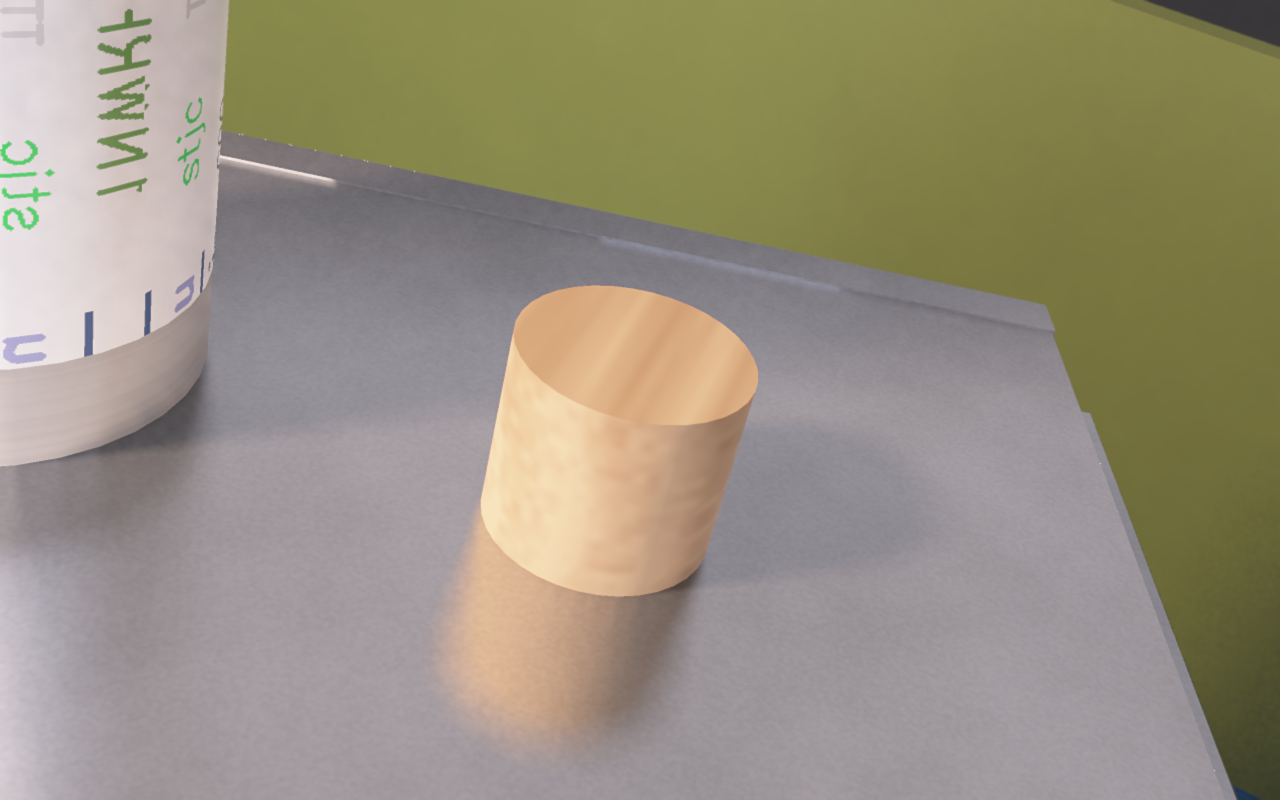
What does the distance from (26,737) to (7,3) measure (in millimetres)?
77

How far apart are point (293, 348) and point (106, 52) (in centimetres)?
6.7

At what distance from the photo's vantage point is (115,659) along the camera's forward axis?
0.17 m

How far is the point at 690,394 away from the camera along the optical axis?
185mm

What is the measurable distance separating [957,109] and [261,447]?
580 mm

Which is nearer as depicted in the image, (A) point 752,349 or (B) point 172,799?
(B) point 172,799

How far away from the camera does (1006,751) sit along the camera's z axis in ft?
0.60

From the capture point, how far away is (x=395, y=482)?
203 mm

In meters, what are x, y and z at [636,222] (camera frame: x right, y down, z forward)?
(-0.001, -0.034, 0.282)

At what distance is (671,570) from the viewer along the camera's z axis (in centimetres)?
19.4

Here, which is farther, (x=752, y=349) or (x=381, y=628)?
(x=752, y=349)

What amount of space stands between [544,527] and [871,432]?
0.07m

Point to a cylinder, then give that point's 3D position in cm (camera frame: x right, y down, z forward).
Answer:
(615, 438), at (-0.3, 0.5, 17.9)

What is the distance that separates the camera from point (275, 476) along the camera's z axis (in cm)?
19.8

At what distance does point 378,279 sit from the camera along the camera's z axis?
0.25 metres

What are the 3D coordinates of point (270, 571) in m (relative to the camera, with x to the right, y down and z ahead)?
(-0.046, 0.021, 0.183)

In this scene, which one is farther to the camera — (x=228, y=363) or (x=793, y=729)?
(x=228, y=363)

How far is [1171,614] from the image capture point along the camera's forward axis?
0.79 m
